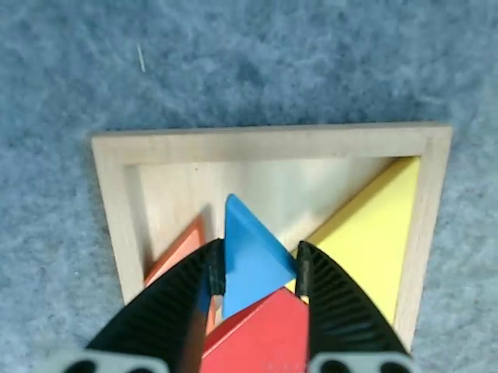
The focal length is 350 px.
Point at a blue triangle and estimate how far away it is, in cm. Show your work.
Pixel: (250, 241)
Edge pixels: (224, 256), (293, 258)
Apparent size = √((293 - 224)² + (258 - 256)²) = 69 px
Actual size ≈ 2.3 cm
Depth = focal length · actual size / apparent size = 350 · 2.3 / 69 = 11.7 cm
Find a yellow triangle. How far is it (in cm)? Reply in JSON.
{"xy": [373, 234], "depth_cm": 13.1}
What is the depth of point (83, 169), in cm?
12.6
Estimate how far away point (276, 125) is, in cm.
12.3
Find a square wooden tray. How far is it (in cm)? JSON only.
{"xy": [265, 139], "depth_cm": 11.7}
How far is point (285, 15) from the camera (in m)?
0.110
